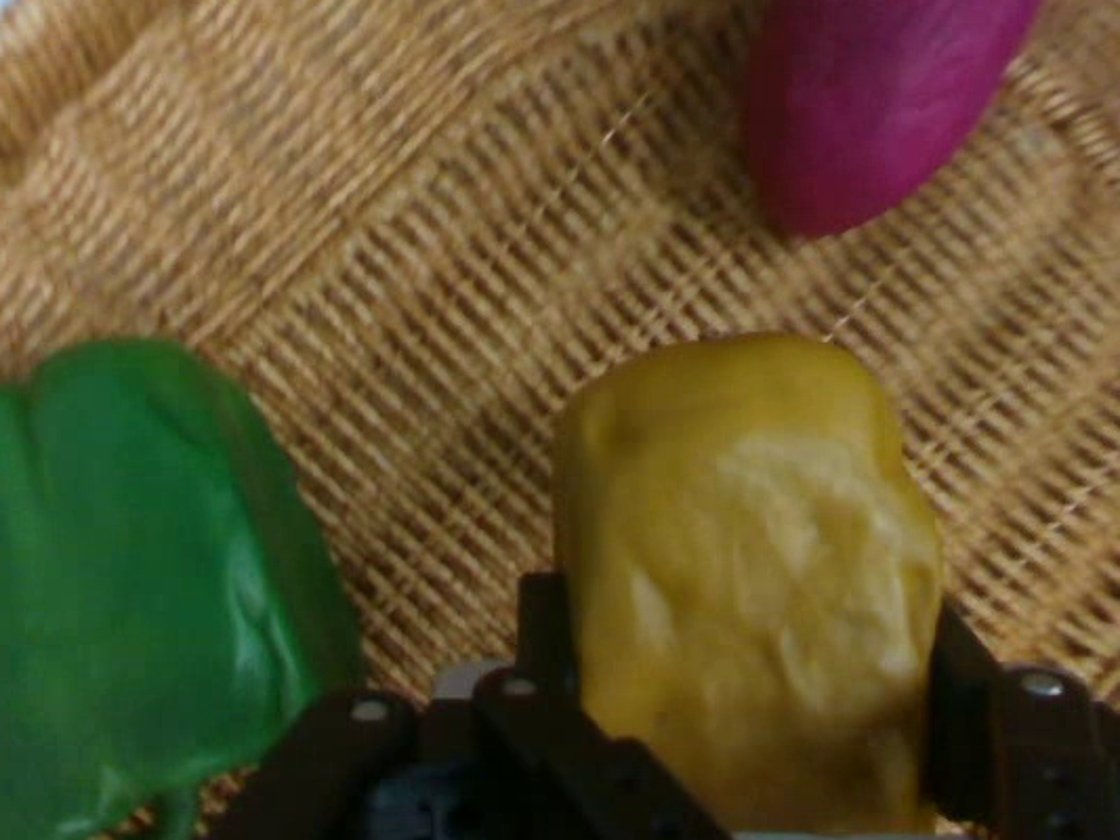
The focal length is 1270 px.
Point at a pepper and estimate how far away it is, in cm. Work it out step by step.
Pixel: (120, 610)
Endpoints: (9, 385), (191, 830)
Size in the image = √((191 - 9)² + (830 - 385)²) = 481 px
Physical size ≈ 7.8 cm
Depth = focal length × physical size / size in the image = 1270 × 7.8 / 481 = 20.6 cm
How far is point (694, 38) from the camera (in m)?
0.27
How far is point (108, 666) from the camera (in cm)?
18.9
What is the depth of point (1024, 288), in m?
0.27
